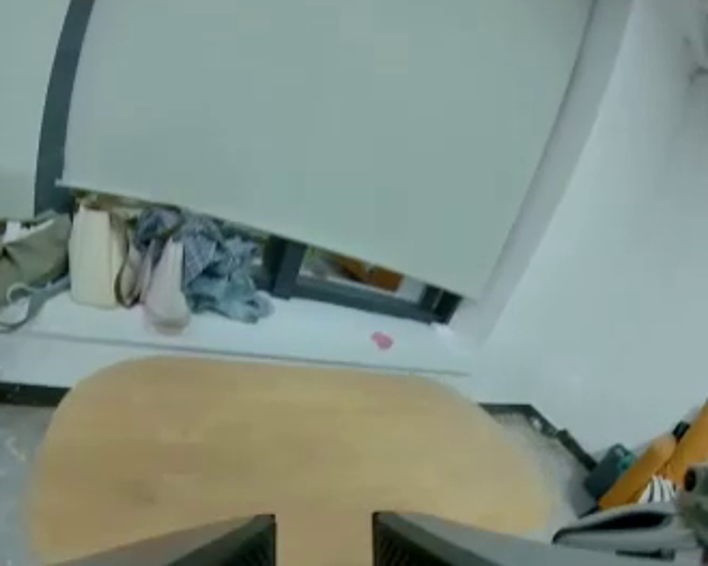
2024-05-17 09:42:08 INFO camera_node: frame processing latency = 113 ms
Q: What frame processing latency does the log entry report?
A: 113 ms
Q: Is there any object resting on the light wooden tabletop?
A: No, the visible tabletop is bare.
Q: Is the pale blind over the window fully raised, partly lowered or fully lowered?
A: Partly lowered
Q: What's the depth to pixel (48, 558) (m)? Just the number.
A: 0.158
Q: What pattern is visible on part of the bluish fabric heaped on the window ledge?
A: Part of the bluish fabric bears a checked pattern.
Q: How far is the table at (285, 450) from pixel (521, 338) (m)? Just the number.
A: 1.430
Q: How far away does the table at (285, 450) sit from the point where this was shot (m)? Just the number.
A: 0.444
